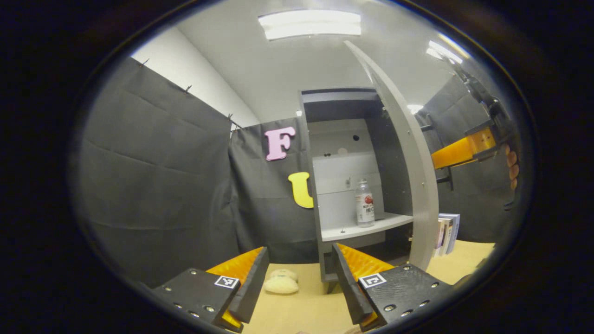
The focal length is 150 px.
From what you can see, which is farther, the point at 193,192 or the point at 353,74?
the point at 353,74

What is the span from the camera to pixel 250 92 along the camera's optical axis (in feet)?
7.577

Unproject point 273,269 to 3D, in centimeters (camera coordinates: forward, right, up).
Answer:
(77.5, -15.5, -76.8)

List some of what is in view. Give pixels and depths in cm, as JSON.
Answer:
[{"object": "cabinet shelf", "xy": [367, 228], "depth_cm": 48.3}, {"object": "bottle", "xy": [364, 204], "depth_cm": 50.1}]

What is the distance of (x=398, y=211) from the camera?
21.13 inches

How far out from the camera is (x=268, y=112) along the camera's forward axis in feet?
10.089

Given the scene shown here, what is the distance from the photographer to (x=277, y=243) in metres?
1.007

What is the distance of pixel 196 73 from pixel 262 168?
5.452ft

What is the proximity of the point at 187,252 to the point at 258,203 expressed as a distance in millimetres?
721

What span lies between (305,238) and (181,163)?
106.0cm

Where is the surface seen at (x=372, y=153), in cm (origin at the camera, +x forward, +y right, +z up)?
(78.9, 45.0, 10.1)

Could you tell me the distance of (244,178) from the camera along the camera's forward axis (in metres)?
1.228

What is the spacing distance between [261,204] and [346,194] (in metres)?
0.701

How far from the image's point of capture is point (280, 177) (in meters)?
1.247

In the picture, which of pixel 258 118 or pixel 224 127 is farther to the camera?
pixel 258 118

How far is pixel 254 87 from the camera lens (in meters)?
2.190

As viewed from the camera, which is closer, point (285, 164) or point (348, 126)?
point (348, 126)

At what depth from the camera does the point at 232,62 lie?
59.12 inches
